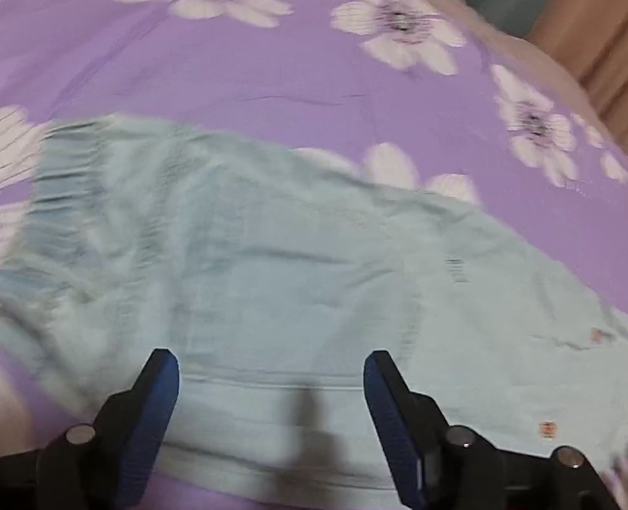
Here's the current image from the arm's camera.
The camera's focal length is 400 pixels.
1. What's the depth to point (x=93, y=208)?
163 millimeters
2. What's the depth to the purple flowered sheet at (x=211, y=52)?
325 millimeters
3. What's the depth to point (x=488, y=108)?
513 millimeters
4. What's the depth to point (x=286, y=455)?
143 millimeters
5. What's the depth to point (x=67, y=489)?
50 millimeters
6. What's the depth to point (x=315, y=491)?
141 millimeters
